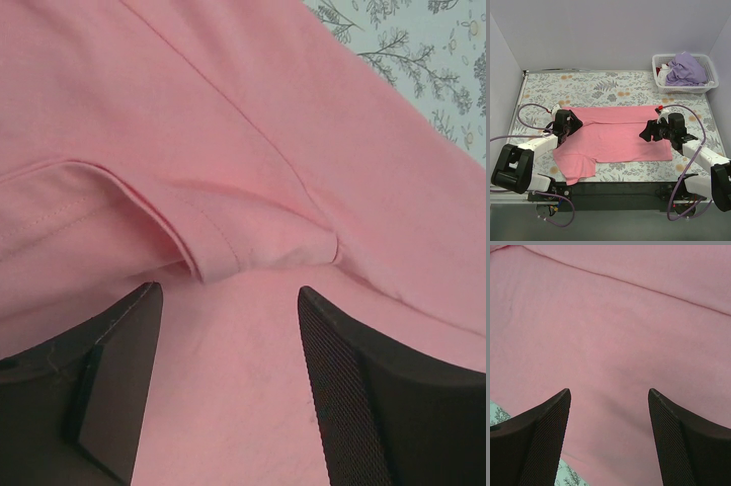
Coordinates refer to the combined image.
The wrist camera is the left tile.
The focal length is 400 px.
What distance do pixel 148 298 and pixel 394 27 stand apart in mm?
211

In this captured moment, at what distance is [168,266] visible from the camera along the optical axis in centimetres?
17.4

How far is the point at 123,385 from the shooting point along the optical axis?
100 mm

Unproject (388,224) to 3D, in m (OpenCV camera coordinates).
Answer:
(0.090, -0.012, 0.249)

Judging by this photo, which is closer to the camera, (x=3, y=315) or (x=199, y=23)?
(x=3, y=315)

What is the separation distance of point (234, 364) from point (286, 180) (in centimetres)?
9.7

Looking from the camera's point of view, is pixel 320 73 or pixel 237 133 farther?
pixel 320 73

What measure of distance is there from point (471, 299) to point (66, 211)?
30.0cm

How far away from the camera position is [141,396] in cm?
12.0

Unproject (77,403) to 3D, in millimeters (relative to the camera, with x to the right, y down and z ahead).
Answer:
(-30, 29, 71)

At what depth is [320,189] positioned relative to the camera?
0.216 meters

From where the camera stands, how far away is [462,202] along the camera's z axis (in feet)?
0.949

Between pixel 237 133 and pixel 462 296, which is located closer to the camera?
pixel 237 133

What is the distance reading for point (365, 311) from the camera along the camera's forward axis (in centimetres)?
24.7

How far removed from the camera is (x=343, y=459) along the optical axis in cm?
8.9

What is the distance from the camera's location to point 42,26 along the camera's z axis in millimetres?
137

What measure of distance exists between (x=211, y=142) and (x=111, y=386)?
12.0 centimetres

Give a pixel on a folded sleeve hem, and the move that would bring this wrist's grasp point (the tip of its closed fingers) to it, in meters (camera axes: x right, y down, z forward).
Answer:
(208, 248), offset (-0.007, -0.017, 0.003)
